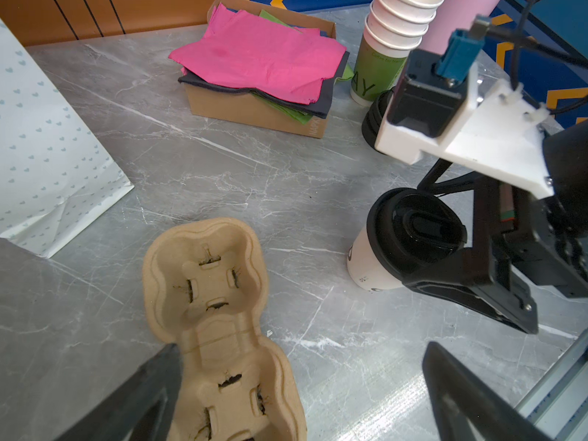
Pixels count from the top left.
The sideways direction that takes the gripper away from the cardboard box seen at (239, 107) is right.
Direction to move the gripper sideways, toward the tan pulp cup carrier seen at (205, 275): left.
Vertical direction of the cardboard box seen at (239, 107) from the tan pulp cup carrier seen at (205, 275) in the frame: up
